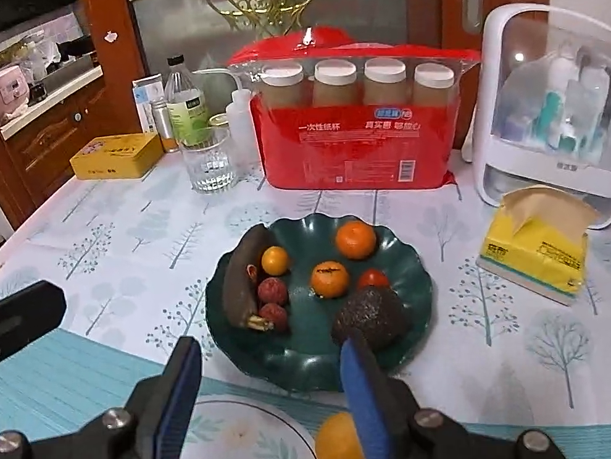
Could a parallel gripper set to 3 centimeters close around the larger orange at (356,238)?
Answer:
no
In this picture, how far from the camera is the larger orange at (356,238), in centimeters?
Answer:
42.3 centimeters
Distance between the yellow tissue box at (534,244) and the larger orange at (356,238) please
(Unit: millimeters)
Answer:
212 millimeters
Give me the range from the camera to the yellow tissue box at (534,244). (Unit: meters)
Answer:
0.350 meters
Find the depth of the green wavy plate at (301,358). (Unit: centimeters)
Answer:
35.5 centimeters
